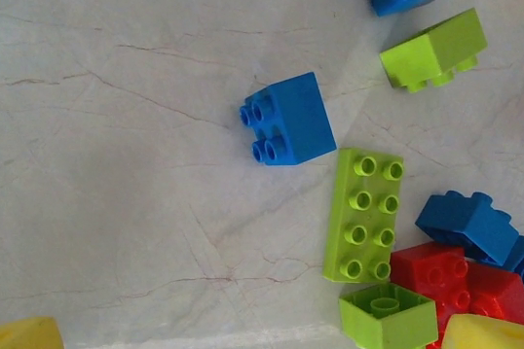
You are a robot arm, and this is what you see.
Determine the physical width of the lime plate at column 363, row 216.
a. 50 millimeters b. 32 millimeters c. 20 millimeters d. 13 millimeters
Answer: b.
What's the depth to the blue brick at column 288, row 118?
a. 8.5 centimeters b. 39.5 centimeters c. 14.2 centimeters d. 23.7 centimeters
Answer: c.
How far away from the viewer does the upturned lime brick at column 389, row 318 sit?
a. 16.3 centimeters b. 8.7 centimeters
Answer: a.
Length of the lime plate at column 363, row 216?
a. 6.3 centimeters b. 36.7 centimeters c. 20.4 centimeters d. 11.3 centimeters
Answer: a.
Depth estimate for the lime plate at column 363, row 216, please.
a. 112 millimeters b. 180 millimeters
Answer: b.
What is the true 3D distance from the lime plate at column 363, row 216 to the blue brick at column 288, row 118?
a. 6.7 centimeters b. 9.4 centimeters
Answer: a.
